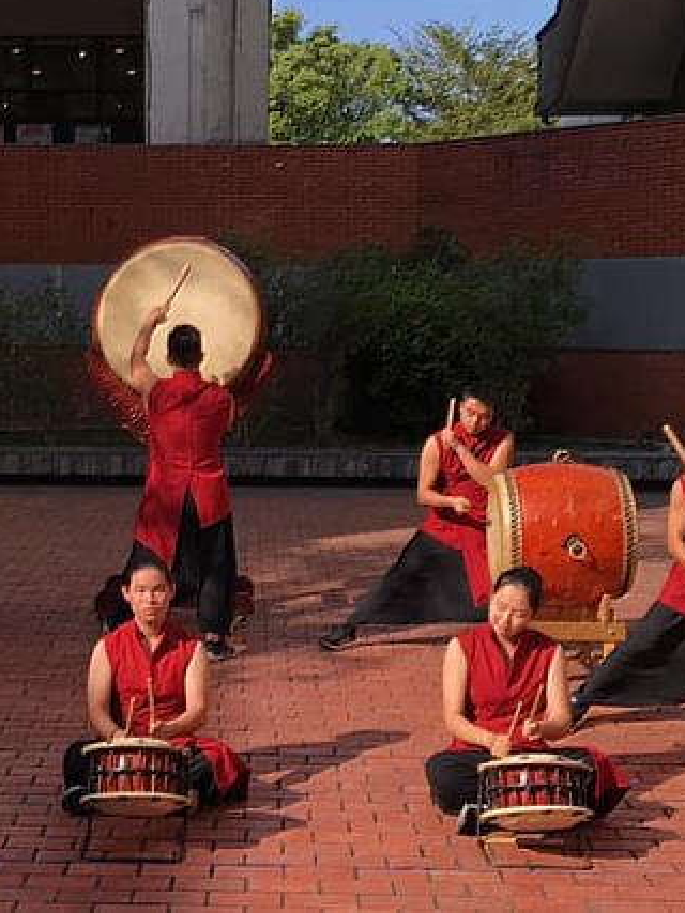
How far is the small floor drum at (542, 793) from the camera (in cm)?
519.9
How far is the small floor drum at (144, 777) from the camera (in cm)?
524.2
